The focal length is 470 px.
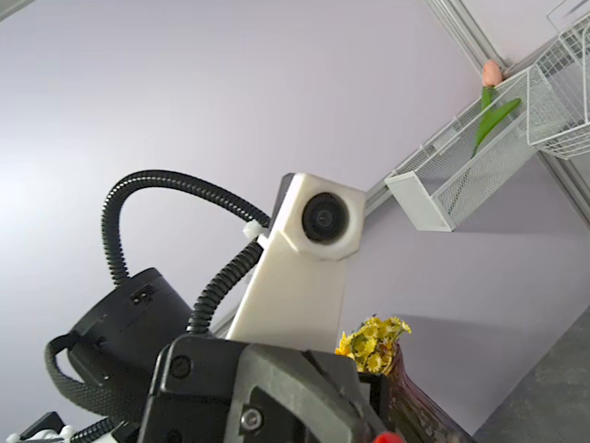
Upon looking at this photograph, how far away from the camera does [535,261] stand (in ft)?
2.594

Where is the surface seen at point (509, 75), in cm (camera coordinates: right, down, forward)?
(38.0, -24.2, 76.7)

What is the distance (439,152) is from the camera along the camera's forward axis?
0.777m

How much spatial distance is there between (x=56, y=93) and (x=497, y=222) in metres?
0.741

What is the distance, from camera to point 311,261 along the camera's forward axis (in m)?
0.184

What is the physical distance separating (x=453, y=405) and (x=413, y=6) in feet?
2.147

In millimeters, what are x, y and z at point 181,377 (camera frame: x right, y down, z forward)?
(-37, 50, 170)

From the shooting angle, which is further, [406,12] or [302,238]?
[406,12]

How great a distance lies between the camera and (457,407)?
2.488 ft

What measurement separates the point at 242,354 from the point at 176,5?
0.732 m

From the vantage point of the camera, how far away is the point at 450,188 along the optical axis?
25.76 inches

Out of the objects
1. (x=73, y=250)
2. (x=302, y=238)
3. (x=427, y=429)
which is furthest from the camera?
(x=73, y=250)

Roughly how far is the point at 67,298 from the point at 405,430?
1.712ft

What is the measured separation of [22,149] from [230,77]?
0.317m

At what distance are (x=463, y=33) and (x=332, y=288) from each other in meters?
0.745

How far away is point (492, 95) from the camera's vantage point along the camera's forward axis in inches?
30.36

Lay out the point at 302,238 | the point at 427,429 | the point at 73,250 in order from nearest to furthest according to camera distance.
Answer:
the point at 302,238 → the point at 427,429 → the point at 73,250

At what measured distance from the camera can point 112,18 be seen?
30.53 inches

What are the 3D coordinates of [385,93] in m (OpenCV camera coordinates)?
(0.162, -0.209, 0.797)

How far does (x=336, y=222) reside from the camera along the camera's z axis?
0.603 feet

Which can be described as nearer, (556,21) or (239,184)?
(556,21)

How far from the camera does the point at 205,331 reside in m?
0.216
